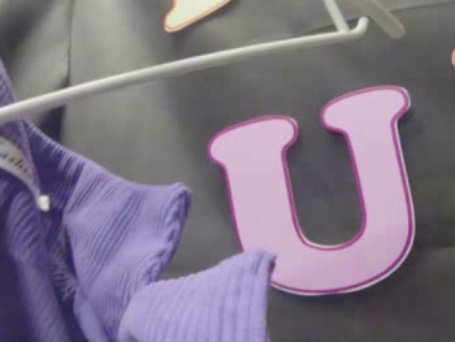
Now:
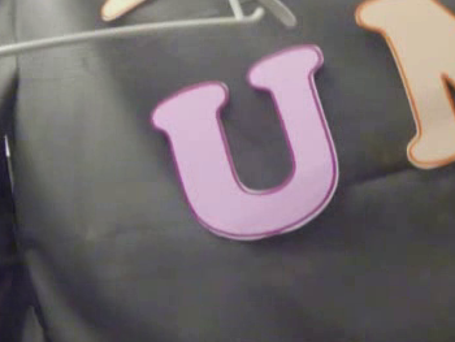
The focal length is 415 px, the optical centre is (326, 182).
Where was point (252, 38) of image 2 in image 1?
[332, 71]
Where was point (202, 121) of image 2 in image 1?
[265, 159]
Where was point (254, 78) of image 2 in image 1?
[328, 118]
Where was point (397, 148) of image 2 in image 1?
out of view
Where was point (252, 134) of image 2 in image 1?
[321, 180]
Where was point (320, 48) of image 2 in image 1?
[407, 91]
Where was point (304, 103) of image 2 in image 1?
[384, 152]
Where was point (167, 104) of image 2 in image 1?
[227, 135]
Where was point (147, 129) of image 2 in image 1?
[203, 160]
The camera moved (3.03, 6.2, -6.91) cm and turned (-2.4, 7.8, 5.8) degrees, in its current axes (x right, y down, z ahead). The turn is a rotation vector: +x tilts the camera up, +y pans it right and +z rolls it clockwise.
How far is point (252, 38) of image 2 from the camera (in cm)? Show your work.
Match in image 1: (332, 71)
Lens distortion: too large to triangulate
Depth by eye: about 62.9 cm
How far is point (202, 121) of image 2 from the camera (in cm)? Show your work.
Match in image 1: (265, 159)
Lens distortion: too large to triangulate
Depth by eye: about 62.4 cm
